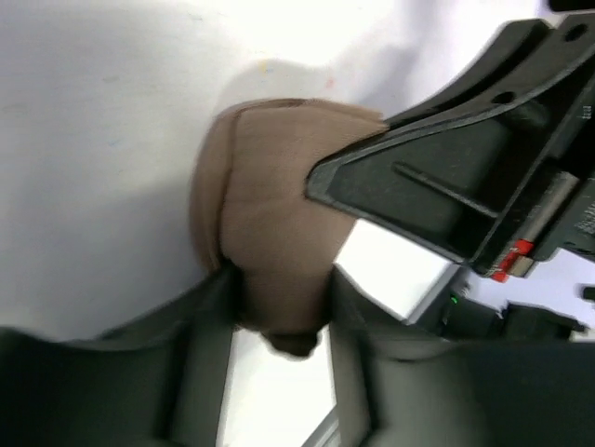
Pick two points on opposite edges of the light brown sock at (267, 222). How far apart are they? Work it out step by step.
True size ≈ 7.9 cm
Edge pixels: (243, 304), (306, 99)
Apparent size = √((306 − 243)² + (304 − 99)²) = 214 px
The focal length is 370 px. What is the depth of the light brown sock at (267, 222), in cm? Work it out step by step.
Distance = focal length × true size ÷ apparent size = 370 × 7.9 ÷ 214 = 13.7 cm
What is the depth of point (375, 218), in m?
0.144
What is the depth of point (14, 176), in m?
0.089
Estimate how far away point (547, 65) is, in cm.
12.9
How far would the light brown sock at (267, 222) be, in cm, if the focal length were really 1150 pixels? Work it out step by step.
Distance = focal length × true size ÷ apparent size = 1150 × 7.9 ÷ 214 = 42.5 cm
